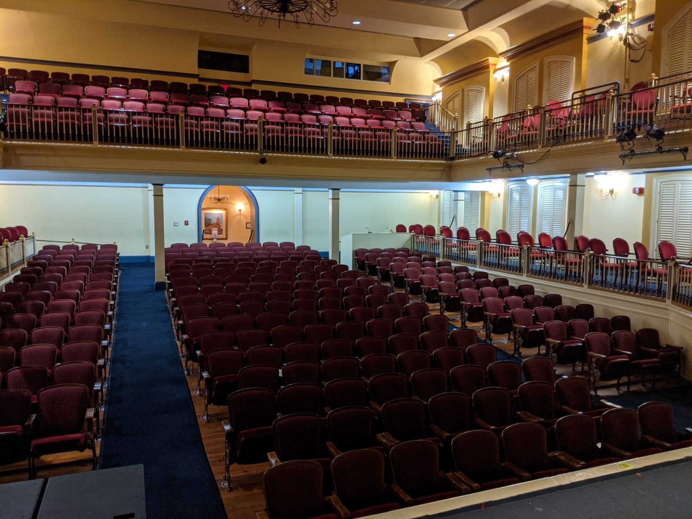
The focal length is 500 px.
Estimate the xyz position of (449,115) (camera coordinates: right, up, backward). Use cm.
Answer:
(407, 565, -1967)

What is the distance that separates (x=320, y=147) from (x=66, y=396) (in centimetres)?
1103

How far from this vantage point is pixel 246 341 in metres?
7.54

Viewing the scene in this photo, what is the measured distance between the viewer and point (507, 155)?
1383 cm

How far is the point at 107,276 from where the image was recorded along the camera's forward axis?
1123cm

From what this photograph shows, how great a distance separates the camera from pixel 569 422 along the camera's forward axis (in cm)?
471

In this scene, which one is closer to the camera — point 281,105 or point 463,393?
point 463,393

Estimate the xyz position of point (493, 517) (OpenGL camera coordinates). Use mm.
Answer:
(869, -1524, -2963)

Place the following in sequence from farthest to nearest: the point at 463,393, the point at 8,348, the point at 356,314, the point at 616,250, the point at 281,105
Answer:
1. the point at 281,105
2. the point at 616,250
3. the point at 356,314
4. the point at 8,348
5. the point at 463,393

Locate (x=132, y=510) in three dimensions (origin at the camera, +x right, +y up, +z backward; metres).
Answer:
(-0.95, -1.11, -2.23)

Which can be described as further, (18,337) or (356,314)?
(356,314)

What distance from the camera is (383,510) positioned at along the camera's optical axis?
12.2 ft

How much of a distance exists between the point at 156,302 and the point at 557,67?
43.9ft

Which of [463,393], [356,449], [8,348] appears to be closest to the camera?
[356,449]

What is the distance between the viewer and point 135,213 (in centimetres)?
1903

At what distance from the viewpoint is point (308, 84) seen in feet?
68.4

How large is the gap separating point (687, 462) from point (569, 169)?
966 cm

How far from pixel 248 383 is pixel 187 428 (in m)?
1.17

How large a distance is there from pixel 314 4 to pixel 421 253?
9084 millimetres

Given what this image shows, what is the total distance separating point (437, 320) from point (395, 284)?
16.3 ft

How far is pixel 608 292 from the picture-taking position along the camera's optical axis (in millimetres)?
10336

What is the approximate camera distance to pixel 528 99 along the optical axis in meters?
16.3

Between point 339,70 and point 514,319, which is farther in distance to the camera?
point 339,70
